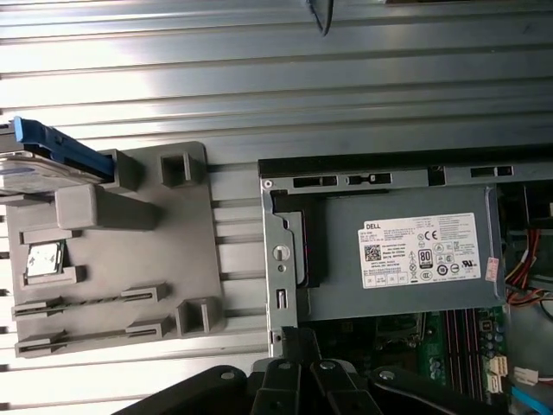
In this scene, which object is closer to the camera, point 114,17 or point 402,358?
point 402,358

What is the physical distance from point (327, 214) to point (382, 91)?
0.233m

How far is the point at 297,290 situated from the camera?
0.697ft

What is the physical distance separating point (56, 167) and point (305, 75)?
264 mm

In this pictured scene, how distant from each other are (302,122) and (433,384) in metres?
0.317

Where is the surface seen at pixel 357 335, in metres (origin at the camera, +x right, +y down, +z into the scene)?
(0.082, 0.124, 0.345)

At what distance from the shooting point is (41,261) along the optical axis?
13.71 inches

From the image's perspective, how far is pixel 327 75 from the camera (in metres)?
0.382

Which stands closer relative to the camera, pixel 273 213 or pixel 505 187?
pixel 273 213

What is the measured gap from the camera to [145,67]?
37.9cm

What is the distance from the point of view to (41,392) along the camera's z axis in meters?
0.358

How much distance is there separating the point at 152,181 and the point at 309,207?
221 mm

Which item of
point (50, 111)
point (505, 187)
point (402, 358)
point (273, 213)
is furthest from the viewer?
point (50, 111)

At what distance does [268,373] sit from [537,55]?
1.550ft

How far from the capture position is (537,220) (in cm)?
22.3

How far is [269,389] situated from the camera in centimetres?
9.4

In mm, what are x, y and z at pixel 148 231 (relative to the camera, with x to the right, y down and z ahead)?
(-135, 20, 360)

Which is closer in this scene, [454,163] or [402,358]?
[454,163]

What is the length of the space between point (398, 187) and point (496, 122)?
0.853 ft

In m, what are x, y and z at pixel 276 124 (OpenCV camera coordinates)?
(-0.001, -0.097, 0.379)

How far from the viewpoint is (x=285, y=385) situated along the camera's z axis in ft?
0.321

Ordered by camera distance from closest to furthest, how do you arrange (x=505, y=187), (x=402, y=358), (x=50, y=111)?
(x=505, y=187) → (x=402, y=358) → (x=50, y=111)

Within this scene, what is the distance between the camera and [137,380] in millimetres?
361
